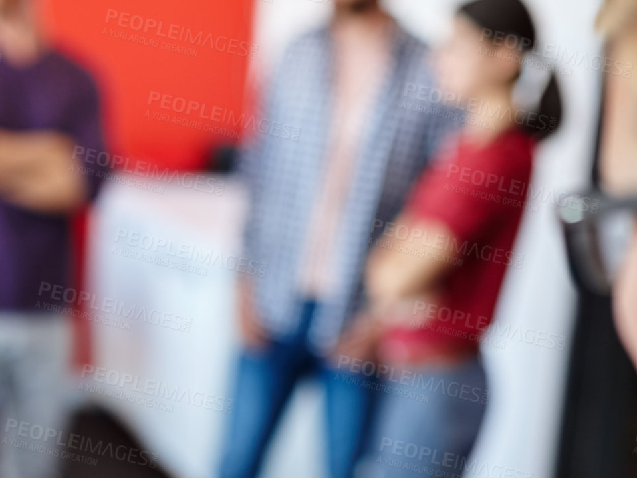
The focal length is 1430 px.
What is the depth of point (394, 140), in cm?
313.4
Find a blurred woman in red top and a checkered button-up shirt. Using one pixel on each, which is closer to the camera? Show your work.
Blurred woman in red top: pixel (452, 277), depth ≈ 282.9 cm
Checkered button-up shirt: pixel (304, 170), depth ≈ 325.2 cm
Depths: 282.9 < 325.2
Closer to the camera: blurred woman in red top
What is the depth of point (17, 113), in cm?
319.1
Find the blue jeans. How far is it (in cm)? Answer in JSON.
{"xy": [424, 457], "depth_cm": 258.0}
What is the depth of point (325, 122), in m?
3.220
